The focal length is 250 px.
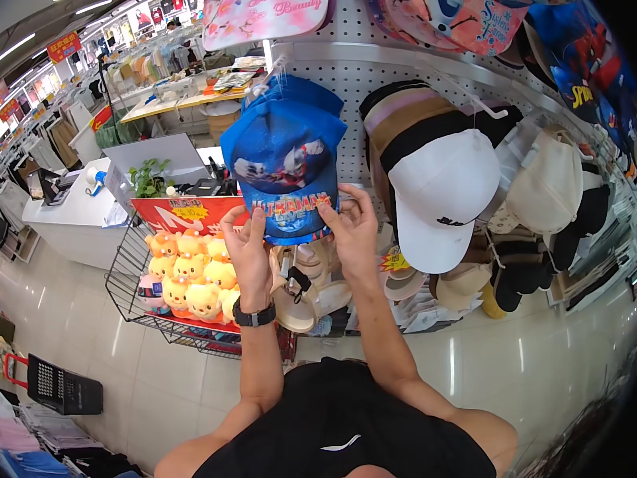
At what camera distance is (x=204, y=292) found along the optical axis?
728mm

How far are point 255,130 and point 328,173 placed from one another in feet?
0.450

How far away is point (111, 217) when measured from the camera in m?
0.953

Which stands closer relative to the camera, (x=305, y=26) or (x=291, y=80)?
(x=305, y=26)

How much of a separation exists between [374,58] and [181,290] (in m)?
0.885

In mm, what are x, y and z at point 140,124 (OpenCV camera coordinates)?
(-2239, -1456, 2248)

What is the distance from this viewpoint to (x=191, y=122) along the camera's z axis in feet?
7.707

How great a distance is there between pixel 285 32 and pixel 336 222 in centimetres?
26.5

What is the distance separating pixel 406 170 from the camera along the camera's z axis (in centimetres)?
29.9

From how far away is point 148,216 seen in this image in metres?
0.805

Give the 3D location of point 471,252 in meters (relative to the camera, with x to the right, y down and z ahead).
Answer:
(0.392, 0.040, 0.534)

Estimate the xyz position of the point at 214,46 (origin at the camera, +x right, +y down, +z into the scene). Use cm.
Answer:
(-9.4, -18.5, 16.4)

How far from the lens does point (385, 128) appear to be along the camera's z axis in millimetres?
350

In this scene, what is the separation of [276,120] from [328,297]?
0.422 meters

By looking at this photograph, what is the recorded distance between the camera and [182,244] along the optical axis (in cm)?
84.7

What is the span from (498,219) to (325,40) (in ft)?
1.566

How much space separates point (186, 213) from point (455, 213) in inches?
31.87

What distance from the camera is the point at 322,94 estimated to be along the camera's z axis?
0.428m

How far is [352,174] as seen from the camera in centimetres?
63.1
